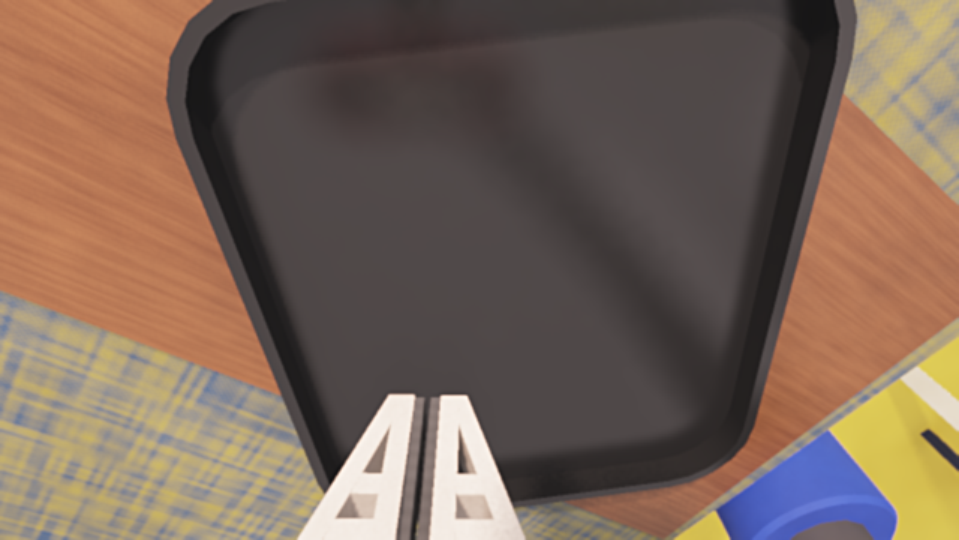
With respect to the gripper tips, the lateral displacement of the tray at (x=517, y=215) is 0.025 m to the right.
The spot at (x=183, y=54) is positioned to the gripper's left.
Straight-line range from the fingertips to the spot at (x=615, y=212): 0.123 m.
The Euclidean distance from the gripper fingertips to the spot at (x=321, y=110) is 0.112 m.
